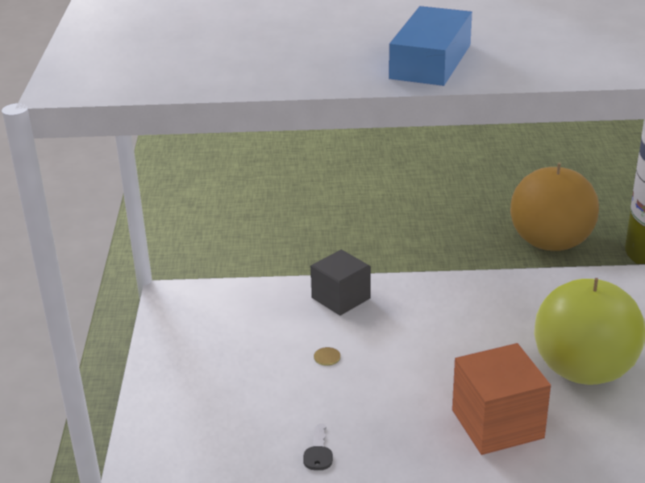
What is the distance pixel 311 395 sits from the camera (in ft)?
2.461

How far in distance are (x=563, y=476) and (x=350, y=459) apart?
137 millimetres

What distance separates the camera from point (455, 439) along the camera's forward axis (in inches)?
27.92

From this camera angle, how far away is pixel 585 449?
2.289 ft

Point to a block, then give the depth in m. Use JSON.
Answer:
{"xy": [430, 45], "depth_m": 0.521}

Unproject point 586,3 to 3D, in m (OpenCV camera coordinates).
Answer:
(0.154, -0.139, 0.617)

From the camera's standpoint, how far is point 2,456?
5.708 feet

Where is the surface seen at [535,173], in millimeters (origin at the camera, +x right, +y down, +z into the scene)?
(184, -59, 911)

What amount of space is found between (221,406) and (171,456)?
0.188 feet

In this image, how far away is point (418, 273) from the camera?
0.874 metres

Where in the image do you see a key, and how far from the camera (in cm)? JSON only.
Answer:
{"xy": [318, 452], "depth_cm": 69.8}

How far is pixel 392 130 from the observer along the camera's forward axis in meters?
1.131

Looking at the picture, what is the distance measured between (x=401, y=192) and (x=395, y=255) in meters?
0.110

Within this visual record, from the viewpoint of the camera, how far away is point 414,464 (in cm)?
69.0

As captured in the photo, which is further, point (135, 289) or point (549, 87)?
point (135, 289)

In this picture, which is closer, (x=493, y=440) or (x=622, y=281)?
(x=493, y=440)

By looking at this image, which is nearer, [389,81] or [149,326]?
[389,81]

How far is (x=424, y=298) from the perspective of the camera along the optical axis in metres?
0.845

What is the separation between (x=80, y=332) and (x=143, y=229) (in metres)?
1.228
